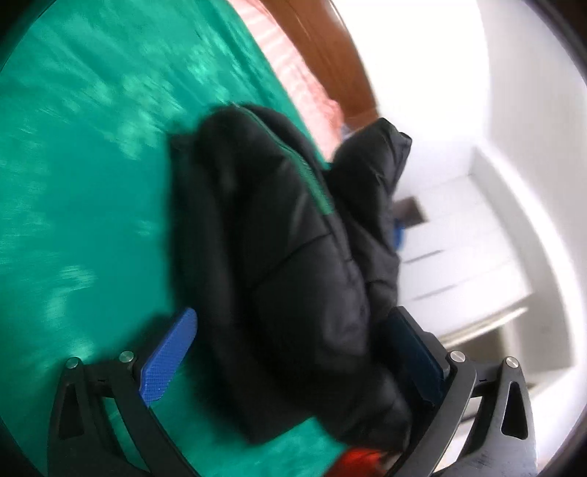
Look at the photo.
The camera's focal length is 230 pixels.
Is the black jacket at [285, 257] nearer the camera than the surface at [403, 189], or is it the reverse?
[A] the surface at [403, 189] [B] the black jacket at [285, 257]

B

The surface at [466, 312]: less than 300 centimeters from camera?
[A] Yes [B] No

A

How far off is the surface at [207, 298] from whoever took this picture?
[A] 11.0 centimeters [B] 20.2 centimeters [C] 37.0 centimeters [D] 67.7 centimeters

A

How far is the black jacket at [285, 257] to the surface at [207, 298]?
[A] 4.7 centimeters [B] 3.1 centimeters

A

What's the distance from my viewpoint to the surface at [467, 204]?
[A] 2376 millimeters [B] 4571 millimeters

A

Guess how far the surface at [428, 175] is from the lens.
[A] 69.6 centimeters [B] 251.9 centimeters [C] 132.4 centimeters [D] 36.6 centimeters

B

